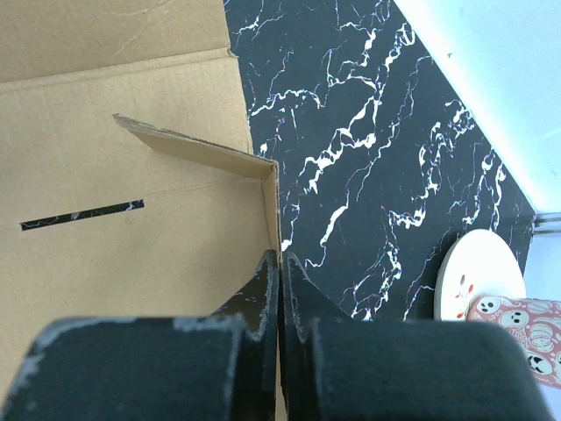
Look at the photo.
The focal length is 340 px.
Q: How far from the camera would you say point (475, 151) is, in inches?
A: 18.8 inches
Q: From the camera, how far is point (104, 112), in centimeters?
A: 16.3 centimeters
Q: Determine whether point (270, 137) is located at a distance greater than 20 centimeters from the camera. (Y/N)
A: Y
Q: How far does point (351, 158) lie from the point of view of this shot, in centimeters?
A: 33.8 centimeters
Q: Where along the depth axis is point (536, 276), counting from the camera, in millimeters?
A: 566 millimeters
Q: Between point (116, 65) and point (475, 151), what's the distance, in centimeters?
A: 47.0 centimeters
